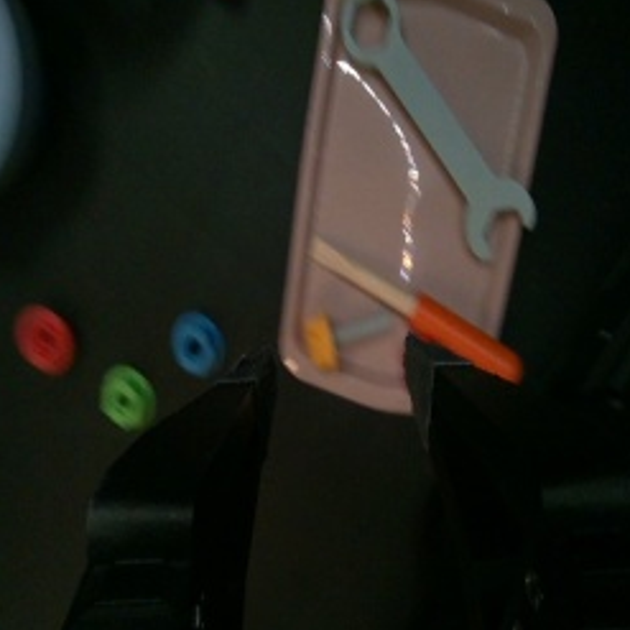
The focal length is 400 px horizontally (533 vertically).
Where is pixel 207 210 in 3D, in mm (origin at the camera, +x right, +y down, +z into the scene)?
(-73, -53, 273)

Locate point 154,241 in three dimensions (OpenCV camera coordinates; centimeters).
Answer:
(-11.0, -3.8, 27.5)

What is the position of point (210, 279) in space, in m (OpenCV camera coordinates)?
(-0.072, -0.019, 0.279)

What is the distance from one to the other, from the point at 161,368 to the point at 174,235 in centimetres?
7.2

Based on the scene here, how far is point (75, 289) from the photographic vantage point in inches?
11.01

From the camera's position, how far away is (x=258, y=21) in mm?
257

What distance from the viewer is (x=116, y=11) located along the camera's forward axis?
0.254m

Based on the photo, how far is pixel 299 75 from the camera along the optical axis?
0.260 m

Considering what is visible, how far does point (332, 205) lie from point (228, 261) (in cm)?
7.8

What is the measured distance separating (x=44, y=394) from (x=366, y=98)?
27.5cm

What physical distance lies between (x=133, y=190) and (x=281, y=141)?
10.3cm

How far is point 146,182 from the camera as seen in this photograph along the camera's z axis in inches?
10.63

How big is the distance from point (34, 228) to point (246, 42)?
17.2 centimetres

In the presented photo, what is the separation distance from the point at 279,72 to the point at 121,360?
18.6cm

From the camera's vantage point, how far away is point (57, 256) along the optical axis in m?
0.276

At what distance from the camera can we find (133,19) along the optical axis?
255 millimetres

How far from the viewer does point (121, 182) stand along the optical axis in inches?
10.62

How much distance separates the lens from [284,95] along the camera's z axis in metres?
0.262
